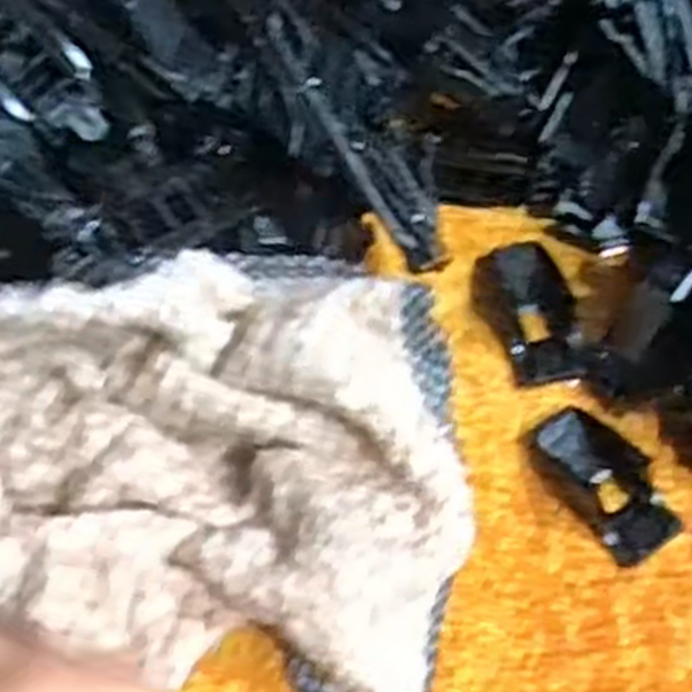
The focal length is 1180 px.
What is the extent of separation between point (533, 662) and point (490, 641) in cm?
1.1

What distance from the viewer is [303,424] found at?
0.928 feet

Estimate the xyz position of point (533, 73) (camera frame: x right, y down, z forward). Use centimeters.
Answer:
(5.2, -7.5, 31.9)

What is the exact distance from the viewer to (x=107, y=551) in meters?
0.28

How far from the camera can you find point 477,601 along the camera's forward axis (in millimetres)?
285

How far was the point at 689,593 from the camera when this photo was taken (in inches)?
11.15

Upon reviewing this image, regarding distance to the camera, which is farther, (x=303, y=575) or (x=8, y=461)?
(x=8, y=461)

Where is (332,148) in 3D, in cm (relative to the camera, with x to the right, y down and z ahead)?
(-0.3, -4.8, 28.8)

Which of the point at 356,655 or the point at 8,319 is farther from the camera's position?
the point at 8,319

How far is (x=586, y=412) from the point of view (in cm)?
30.6

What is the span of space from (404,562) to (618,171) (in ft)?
0.40

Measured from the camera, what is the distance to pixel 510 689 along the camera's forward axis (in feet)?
0.91

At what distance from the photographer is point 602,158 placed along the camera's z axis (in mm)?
314

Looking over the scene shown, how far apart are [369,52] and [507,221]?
6.7cm

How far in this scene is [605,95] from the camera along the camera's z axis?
310 millimetres

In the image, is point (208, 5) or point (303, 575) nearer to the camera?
point (303, 575)

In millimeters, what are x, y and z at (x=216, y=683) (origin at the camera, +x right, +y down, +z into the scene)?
(-30, 78, 279)

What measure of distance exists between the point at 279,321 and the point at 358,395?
26 millimetres

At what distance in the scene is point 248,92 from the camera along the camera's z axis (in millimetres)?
290

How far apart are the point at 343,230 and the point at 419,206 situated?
0.077 feet

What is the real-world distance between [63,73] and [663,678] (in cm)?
19.8
